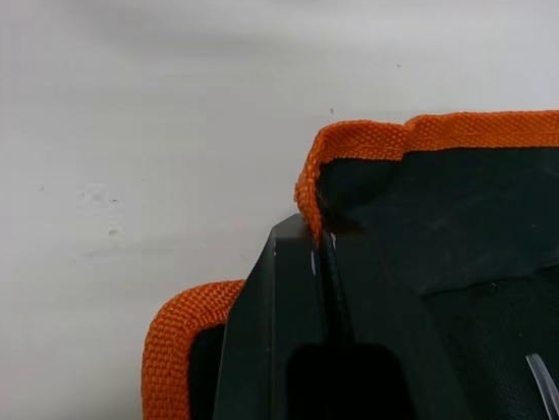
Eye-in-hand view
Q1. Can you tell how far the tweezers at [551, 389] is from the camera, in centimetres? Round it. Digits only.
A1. 11

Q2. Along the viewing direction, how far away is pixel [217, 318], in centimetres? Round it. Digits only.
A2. 8

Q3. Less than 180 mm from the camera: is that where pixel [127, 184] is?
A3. Yes.

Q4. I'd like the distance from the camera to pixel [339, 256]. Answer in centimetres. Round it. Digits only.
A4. 7

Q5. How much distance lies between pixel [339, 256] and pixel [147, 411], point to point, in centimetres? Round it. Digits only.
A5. 5

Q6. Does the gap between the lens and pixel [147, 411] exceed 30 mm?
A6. Yes.

